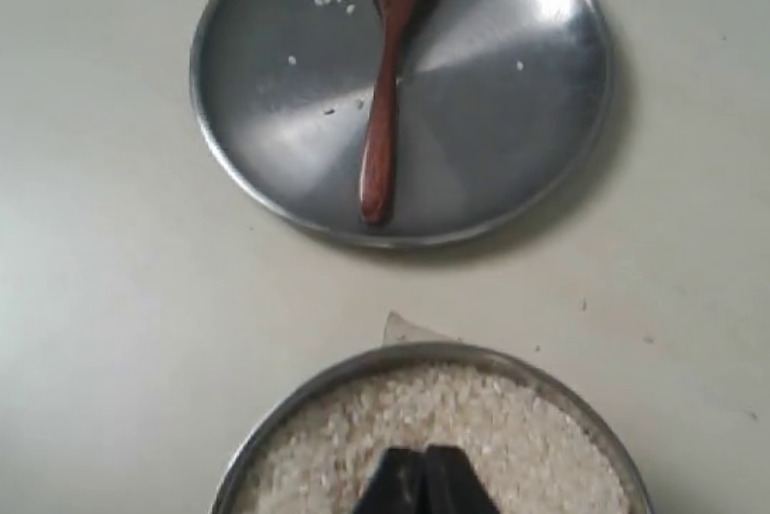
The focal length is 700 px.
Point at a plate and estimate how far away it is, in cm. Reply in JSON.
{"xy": [506, 78], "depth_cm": 34.0}
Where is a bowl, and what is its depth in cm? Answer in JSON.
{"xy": [385, 360], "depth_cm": 23.4}
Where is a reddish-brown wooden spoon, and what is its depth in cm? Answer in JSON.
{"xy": [380, 156], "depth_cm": 31.1}
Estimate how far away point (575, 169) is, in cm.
31.8
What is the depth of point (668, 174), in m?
0.327
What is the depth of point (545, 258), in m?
0.313
